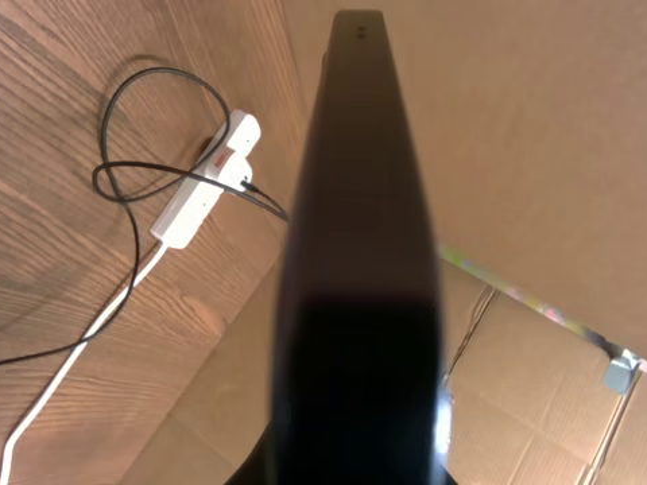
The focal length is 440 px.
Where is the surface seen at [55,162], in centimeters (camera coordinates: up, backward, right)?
(7.4, -40.6, -24.7)

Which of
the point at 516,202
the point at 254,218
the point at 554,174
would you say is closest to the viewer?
the point at 554,174

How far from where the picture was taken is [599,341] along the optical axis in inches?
35.25

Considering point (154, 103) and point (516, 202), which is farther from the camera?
point (516, 202)

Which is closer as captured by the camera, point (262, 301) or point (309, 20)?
point (309, 20)

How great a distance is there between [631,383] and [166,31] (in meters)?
1.015

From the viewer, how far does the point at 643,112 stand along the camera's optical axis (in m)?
0.405

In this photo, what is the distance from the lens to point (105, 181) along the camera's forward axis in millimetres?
467

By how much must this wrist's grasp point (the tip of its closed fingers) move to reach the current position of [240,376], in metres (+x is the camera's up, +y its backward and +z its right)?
(-0.253, -0.842, -0.177)

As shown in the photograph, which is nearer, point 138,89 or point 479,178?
point 138,89

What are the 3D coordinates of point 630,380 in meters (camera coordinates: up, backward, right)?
(-0.279, -0.866, 0.619)

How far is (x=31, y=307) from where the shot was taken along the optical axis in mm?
467

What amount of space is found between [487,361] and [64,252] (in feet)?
2.581

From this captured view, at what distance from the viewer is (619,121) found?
0.429m

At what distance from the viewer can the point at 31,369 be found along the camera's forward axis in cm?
51.3

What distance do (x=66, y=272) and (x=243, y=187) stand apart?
9.25 inches

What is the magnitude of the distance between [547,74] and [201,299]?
63.3 cm

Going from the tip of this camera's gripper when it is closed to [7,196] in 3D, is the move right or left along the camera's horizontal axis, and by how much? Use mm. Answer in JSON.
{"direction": "left", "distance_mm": 275}

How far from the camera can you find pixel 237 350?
37.75 inches

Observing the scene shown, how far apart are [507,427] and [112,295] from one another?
2.477 feet

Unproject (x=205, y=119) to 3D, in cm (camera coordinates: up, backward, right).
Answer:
(15.6, -55.6, -14.9)

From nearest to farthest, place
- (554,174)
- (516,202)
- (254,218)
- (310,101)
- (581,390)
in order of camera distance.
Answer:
(554,174), (516,202), (310,101), (254,218), (581,390)

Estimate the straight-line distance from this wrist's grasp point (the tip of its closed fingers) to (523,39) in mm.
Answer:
441

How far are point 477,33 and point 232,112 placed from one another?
320 millimetres

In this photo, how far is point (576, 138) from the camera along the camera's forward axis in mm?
479

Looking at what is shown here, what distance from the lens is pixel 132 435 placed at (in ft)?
2.719

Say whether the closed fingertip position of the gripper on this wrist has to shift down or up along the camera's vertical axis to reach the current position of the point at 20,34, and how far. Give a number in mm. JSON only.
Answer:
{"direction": "up", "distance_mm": 189}
